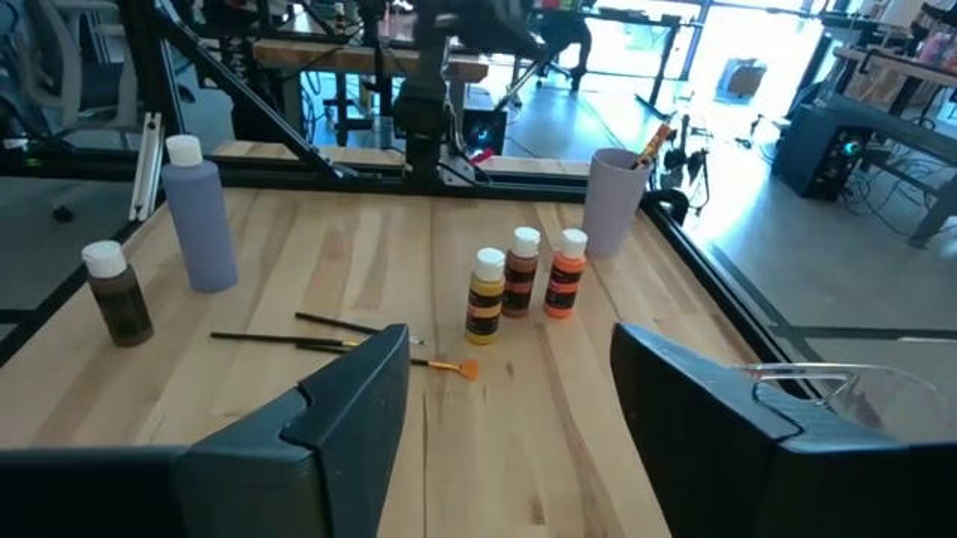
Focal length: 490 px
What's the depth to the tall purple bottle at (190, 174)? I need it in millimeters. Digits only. 454
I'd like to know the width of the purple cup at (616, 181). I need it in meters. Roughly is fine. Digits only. 0.07
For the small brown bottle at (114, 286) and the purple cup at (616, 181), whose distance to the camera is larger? purple cup
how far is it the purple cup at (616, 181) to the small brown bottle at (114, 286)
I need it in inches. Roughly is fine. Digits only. 21
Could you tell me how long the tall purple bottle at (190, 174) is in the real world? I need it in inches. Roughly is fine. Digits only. 7
